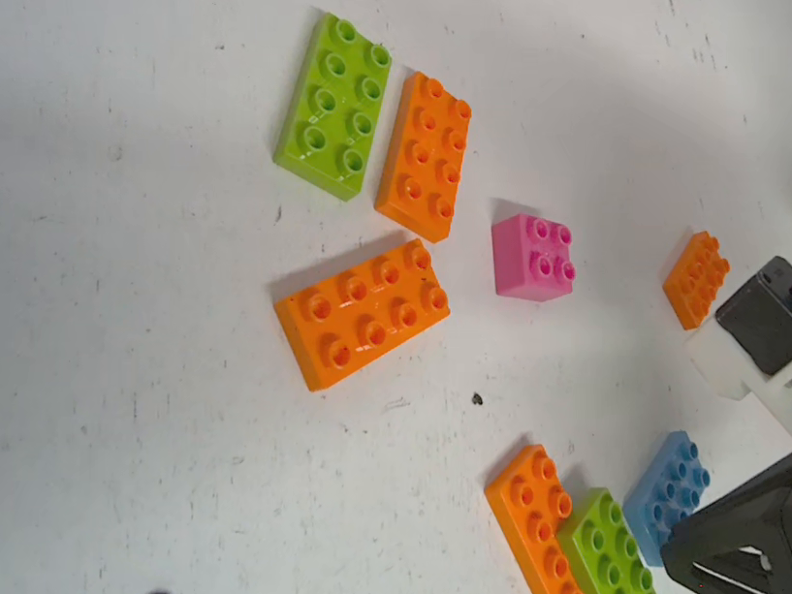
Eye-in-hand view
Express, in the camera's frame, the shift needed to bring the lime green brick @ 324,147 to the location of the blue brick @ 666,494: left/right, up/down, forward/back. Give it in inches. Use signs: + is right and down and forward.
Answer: 5.9, 6.0, 3.8
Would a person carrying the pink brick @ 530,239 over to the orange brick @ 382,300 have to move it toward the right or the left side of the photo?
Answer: left
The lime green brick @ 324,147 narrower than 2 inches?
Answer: yes
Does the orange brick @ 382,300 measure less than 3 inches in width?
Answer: yes
